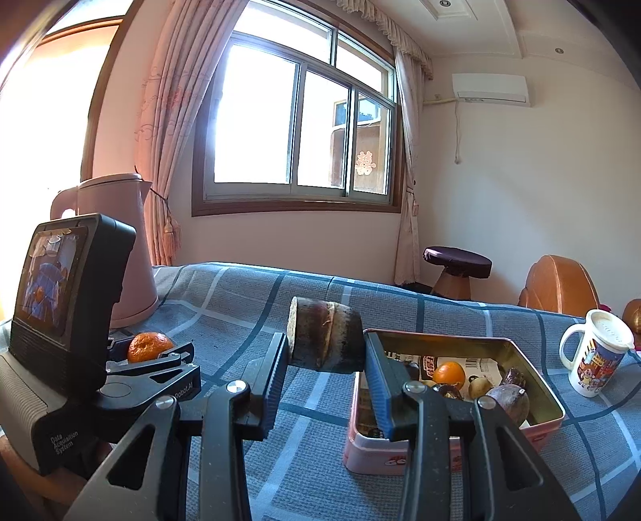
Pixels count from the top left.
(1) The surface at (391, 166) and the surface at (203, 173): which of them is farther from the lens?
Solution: surface at (391, 166)
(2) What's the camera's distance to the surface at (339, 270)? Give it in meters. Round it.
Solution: 1.8
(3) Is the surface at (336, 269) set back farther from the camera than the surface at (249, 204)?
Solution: yep
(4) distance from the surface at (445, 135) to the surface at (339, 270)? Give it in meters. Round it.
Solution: 1.8
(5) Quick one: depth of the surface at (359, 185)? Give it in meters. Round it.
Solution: 1.9
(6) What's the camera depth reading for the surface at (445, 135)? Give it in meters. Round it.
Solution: 2.0
